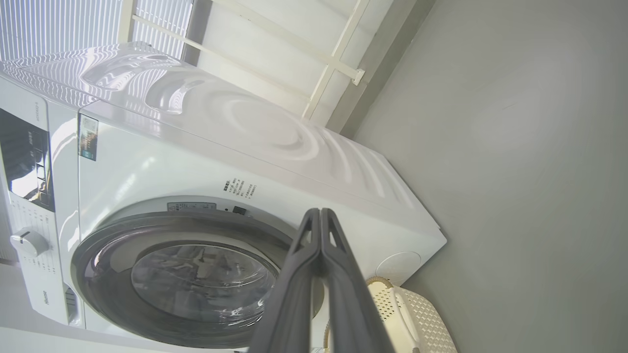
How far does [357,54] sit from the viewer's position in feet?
3.96

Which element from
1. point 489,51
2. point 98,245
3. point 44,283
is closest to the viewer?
point 98,245

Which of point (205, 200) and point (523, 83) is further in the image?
point (523, 83)

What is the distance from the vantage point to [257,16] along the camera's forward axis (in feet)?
3.39

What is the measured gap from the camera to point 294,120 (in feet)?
2.43

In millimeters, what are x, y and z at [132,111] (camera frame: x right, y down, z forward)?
(-271, -129, 360)

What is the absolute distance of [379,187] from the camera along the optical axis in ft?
2.03

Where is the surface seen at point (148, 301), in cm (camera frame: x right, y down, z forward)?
(-35.5, 23.2, 51.9)

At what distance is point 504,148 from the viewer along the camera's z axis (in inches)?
19.70

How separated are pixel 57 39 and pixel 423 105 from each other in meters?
1.61

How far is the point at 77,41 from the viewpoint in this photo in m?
1.05

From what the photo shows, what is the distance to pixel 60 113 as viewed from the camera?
0.31m

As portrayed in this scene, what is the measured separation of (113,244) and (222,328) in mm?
344

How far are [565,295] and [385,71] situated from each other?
3.261 ft

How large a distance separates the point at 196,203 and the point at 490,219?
564 millimetres

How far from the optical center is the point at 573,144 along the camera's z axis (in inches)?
15.24

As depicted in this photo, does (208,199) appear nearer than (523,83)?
Yes

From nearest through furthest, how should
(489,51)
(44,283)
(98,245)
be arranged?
(98,245), (44,283), (489,51)

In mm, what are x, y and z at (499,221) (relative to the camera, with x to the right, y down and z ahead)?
(372, 50, 463)

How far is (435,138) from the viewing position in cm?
69.8

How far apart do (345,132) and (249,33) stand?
0.62 m

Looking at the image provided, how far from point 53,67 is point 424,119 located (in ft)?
2.87

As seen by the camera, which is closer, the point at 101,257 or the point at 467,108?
the point at 101,257
